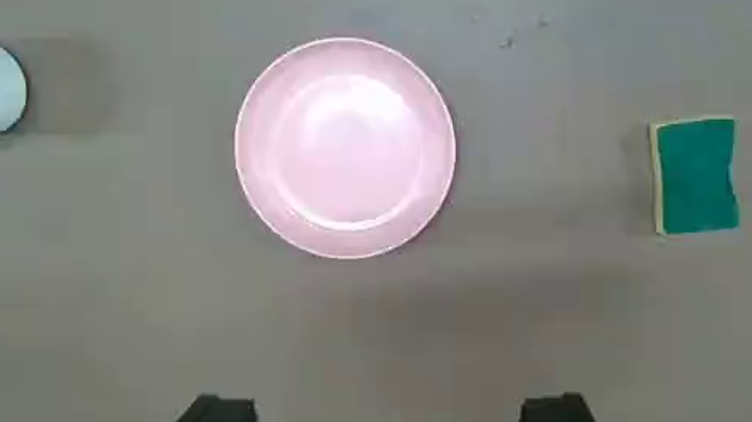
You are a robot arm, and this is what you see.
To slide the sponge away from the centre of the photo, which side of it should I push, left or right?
Left.
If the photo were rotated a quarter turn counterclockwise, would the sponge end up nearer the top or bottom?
Top.
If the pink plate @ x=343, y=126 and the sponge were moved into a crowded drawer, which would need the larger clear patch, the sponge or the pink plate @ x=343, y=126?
The pink plate.
